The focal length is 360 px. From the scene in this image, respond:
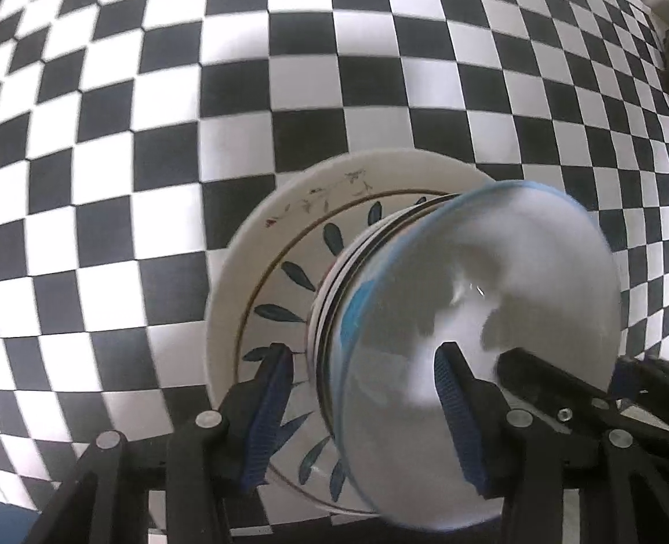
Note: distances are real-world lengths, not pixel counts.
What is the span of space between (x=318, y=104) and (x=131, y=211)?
130 millimetres

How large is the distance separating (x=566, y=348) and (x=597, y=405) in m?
0.047

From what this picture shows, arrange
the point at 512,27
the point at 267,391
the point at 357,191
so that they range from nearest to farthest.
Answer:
the point at 267,391 < the point at 357,191 < the point at 512,27

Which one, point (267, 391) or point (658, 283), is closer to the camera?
point (267, 391)

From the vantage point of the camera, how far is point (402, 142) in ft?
0.674

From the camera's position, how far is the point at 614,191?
0.238 m

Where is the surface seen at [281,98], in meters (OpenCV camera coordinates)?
(-0.034, -0.104, 0.195)

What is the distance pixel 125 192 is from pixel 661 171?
495 mm

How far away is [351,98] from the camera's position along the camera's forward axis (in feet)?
0.659

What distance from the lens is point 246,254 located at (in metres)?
0.157

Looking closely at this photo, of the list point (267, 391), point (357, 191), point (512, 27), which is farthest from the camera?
point (512, 27)

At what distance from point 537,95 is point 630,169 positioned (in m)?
0.135

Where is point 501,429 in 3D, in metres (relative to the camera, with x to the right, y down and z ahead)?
(0.038, 0.037, 0.071)

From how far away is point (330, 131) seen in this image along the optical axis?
0.199 meters

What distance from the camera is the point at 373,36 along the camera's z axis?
0.201 meters

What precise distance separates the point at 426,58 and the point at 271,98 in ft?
0.363

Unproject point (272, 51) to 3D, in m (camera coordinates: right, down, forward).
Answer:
(-0.042, -0.139, 0.192)

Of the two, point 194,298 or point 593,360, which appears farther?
point 194,298

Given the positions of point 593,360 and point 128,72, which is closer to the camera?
point 593,360

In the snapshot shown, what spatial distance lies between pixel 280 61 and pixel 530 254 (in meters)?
0.184

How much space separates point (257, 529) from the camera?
0.202 m

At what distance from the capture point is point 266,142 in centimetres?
19.4

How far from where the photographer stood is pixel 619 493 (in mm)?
43
